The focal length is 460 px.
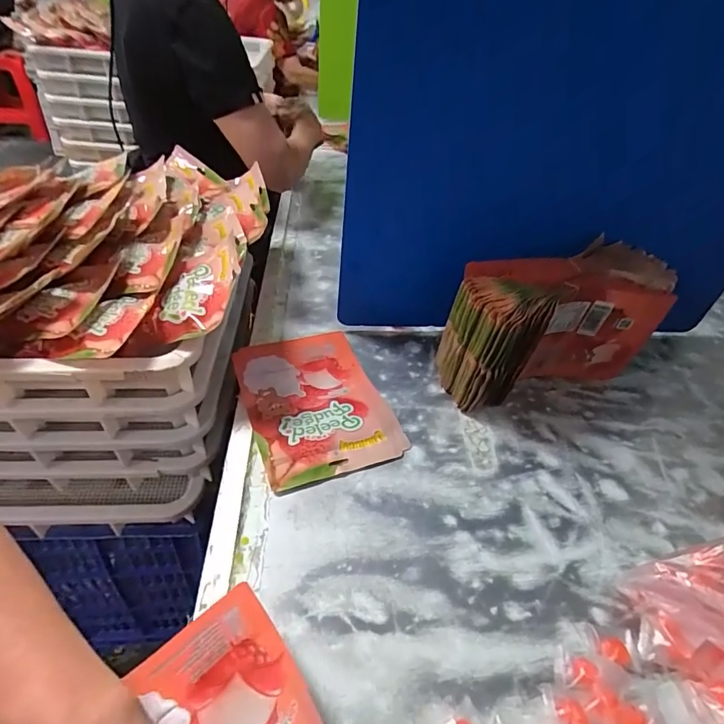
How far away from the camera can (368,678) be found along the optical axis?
36.3 cm

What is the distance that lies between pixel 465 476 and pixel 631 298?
0.30m

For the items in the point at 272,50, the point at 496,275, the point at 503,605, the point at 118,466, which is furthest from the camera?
the point at 272,50

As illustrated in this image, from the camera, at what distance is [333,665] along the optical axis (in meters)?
0.37

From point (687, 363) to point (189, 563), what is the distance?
2.831ft

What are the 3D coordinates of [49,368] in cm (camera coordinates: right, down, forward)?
(-32.1, 0.7, 46.9)

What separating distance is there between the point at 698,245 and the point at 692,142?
166 millimetres

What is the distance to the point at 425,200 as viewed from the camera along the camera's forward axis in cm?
60.1

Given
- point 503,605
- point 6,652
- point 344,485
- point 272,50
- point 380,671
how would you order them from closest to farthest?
point 6,652 → point 380,671 → point 503,605 → point 344,485 → point 272,50

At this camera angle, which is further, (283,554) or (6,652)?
(283,554)

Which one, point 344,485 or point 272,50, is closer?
point 344,485

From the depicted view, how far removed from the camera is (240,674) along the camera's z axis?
324 millimetres

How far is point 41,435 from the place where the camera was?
0.56m

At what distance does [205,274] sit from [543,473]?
1.522 feet

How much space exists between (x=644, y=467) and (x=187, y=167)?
2.751 ft

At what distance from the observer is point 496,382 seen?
0.55 meters

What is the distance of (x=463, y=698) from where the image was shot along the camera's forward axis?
356 mm

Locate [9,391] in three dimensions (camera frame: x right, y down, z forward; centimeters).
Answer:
(-40.1, 3.3, 51.8)

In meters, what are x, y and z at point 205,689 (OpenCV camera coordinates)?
(-0.110, 0.229, 0.320)

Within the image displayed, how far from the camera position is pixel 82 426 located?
57.0cm

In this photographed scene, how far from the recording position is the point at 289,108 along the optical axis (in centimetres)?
111.2

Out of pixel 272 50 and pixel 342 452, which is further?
pixel 272 50

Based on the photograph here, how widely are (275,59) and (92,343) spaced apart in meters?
1.75
